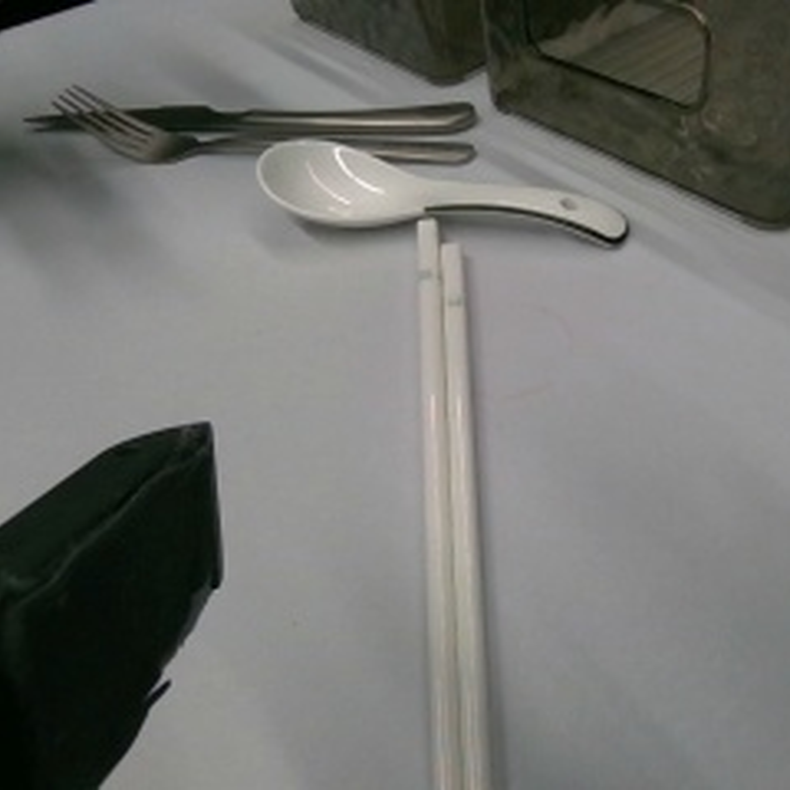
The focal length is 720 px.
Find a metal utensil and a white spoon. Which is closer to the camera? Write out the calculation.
Metal utensil: pixel (153, 146), depth ≈ 32.5 cm
White spoon: pixel (334, 185), depth ≈ 27.1 cm
Compare the depths: 27.1 < 32.5
Closer: white spoon
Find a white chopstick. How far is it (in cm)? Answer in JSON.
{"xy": [439, 669], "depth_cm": 15.1}
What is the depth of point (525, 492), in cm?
17.9
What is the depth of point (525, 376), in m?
0.20
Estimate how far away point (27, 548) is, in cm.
6.0
